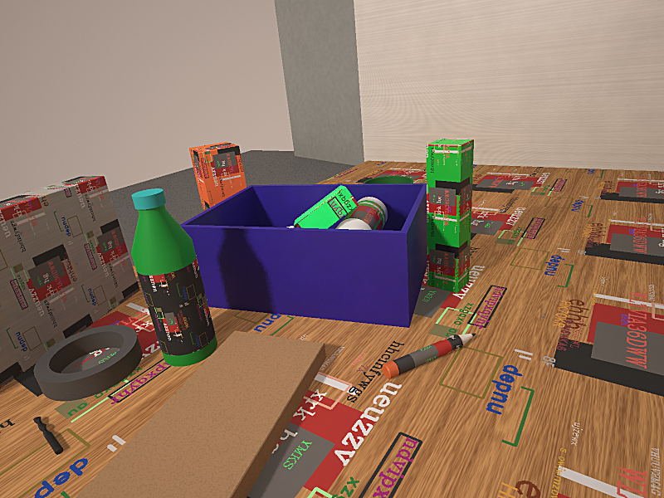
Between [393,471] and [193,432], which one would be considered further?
[193,432]

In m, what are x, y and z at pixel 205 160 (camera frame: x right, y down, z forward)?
(-0.202, -0.141, 0.671)

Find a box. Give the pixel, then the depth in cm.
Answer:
(449,212), 52.2 cm

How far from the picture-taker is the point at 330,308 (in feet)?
1.713

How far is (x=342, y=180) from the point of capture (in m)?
1.176

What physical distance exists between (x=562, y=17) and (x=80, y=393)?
1.164m

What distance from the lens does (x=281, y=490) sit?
1.047 feet

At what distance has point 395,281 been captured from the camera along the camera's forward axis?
0.478 m

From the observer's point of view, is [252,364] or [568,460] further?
[252,364]

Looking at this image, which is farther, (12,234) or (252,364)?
(12,234)

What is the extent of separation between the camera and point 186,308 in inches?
17.66

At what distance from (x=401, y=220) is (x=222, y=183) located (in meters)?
0.299

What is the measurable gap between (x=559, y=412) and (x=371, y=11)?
1.171 metres

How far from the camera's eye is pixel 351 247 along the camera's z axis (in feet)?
1.569

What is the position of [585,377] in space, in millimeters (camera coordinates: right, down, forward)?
(239, 121, 396)

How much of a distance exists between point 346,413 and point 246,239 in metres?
0.243

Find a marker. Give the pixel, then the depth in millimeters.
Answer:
[425,355], 428 millimeters

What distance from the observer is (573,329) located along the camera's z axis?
1.523 feet

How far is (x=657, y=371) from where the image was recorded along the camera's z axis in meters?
0.394

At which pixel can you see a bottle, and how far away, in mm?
(171, 282), 432 mm
